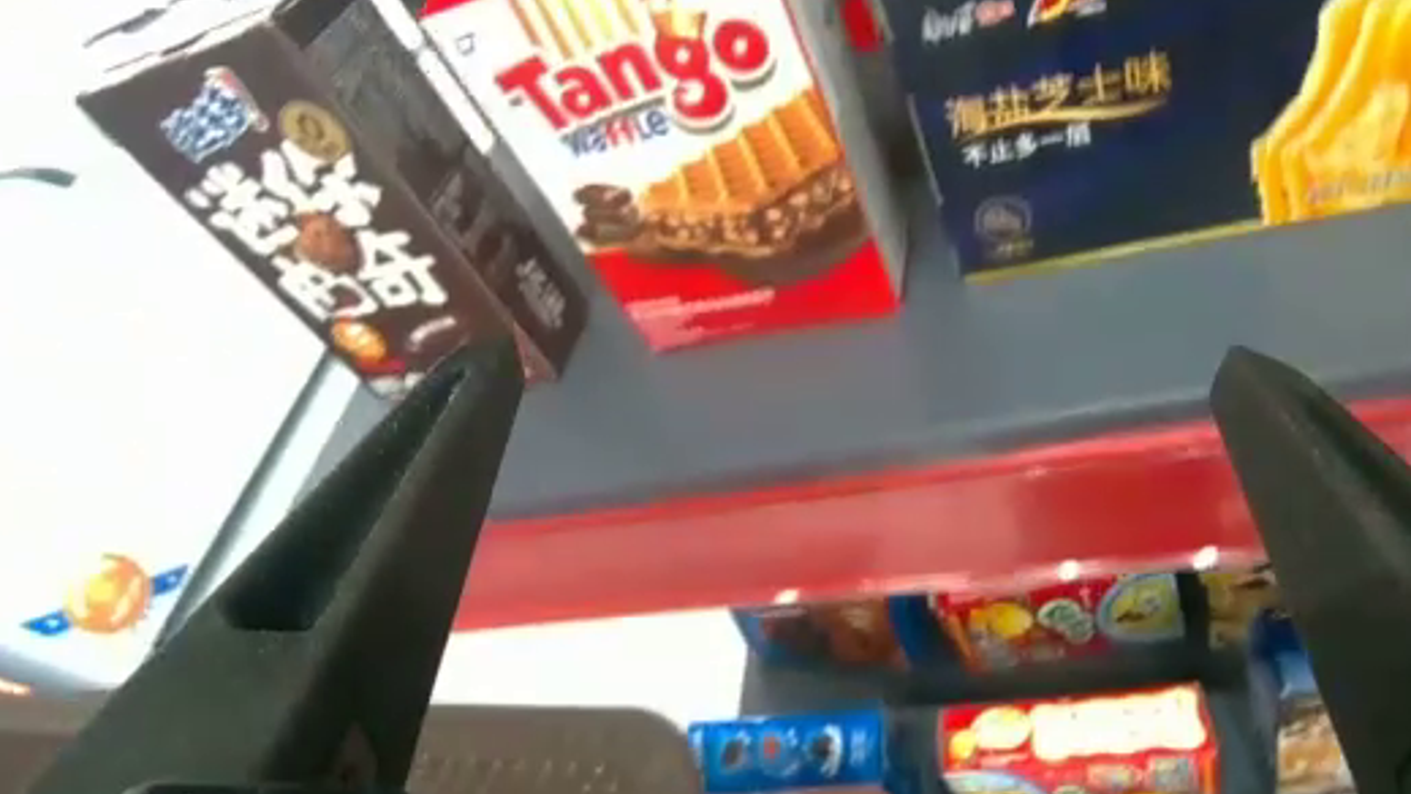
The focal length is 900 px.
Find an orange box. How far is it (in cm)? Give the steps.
Pixel: (1077, 754)
Endpoints: (943, 771), (1216, 745)
Span in pixels = √((1216 − 943)² + (771 − 745)²) = 274 px
Physical span ≈ 15.2 cm
Distance = focal length × physical span / span in pixels = 900 × 15.2 / 274 = 49.9 cm
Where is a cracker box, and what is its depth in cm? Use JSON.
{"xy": [1186, 82], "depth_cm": 23.3}
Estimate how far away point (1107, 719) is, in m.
0.514
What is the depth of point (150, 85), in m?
0.262
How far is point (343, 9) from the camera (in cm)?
26.3
